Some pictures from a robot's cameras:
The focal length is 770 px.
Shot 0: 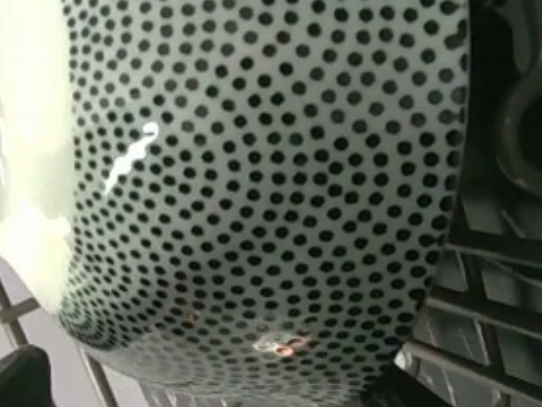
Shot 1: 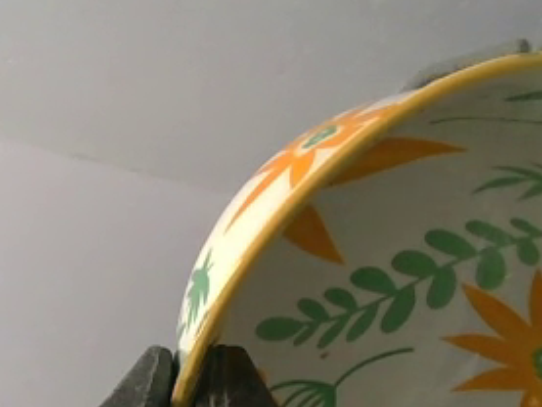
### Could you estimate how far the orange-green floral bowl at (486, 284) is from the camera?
In camera coordinates, the orange-green floral bowl at (486, 284) has a depth of 18.4 cm.

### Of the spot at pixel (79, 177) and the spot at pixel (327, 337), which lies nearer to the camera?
Looking at the spot at pixel (79, 177) and the spot at pixel (327, 337), what sits nearer the lens is the spot at pixel (327, 337).

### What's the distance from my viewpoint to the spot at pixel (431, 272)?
The depth of the spot at pixel (431, 272) is 18.2 cm.

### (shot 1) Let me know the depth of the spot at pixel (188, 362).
The spot at pixel (188, 362) sits 12.2 cm from the camera.

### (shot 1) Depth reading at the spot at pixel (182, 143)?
The camera sees the spot at pixel (182, 143) at a depth of 58.8 cm.

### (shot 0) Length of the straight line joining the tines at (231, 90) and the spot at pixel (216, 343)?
The segment joining the tines at (231, 90) and the spot at pixel (216, 343) has a length of 3.8 cm.

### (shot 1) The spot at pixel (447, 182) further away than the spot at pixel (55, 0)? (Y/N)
N

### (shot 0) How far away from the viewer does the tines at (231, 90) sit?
The camera sees the tines at (231, 90) at a depth of 9.5 cm.

